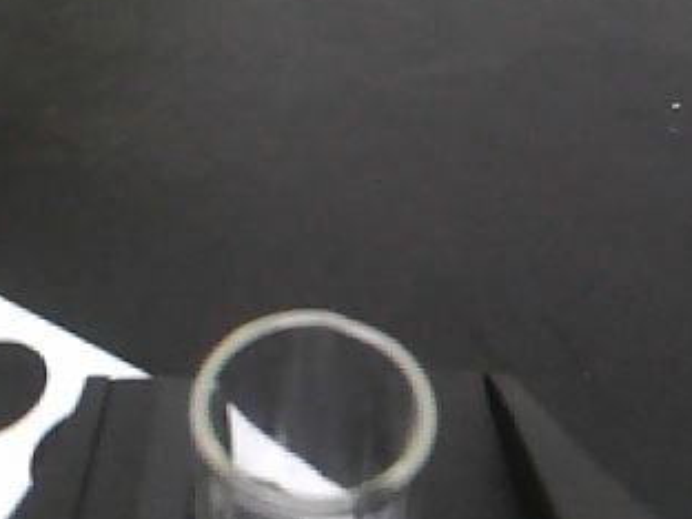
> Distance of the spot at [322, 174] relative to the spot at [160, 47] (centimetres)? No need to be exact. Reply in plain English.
Taking depth into account, the spot at [160, 47] and the spot at [322, 174] are 11 centimetres apart.
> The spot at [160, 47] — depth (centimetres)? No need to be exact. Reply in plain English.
Along the camera's viewing axis, the spot at [160, 47] is 45 centimetres out.
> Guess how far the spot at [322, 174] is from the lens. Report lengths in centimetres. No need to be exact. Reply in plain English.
Relative to the camera, the spot at [322, 174] sits at a depth of 39 centimetres.
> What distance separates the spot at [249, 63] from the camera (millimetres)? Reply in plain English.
The spot at [249, 63] is at a depth of 438 millimetres.
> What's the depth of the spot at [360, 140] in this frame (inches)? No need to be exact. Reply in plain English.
The camera sees the spot at [360, 140] at a depth of 16 inches.
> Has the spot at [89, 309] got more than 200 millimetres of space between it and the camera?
yes
